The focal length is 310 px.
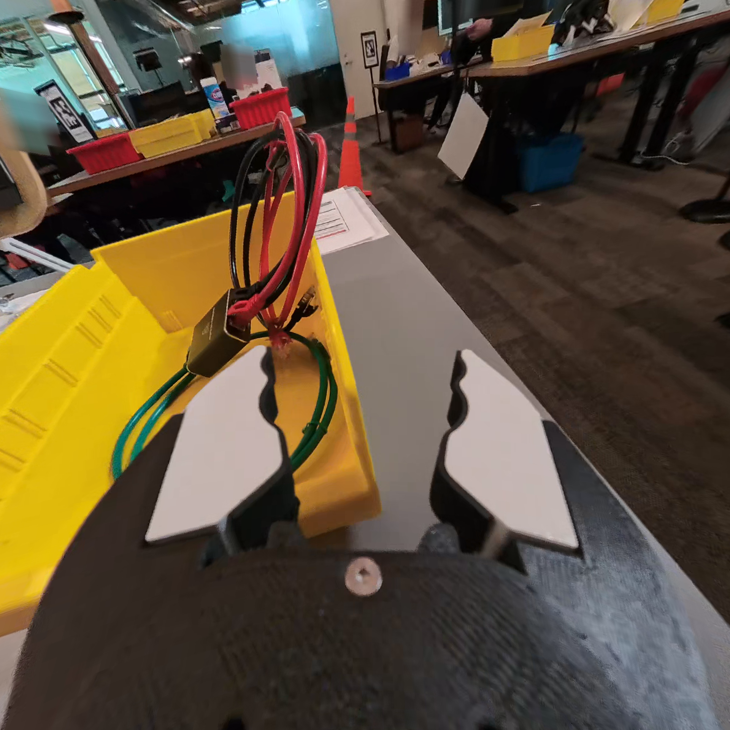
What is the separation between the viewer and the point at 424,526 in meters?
0.16

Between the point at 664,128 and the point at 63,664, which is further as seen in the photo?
the point at 664,128

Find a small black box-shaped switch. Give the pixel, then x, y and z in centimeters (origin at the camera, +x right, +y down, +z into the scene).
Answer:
(215,341), at (-11.4, -1.8, 23.3)

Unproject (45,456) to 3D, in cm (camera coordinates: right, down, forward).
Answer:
(-20.0, 5.7, 19.2)

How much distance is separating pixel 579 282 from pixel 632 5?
5.238 ft

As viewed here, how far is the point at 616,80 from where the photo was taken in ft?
11.78

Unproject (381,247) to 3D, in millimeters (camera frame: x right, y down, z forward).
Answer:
(22, -158, 412)

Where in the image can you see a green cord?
(328,399)

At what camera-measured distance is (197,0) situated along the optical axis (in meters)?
4.83

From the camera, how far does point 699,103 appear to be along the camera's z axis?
7.036 ft

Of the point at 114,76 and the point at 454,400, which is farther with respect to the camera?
the point at 114,76

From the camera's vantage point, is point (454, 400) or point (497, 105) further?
point (497, 105)

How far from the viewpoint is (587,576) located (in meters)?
0.06

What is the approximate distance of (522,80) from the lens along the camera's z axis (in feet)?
5.87

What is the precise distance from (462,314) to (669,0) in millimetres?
2775

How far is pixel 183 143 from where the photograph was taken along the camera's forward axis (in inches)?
56.67

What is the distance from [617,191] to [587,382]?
1.69 m

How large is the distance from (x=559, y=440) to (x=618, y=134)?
395.4 centimetres

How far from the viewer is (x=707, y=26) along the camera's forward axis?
1457 millimetres
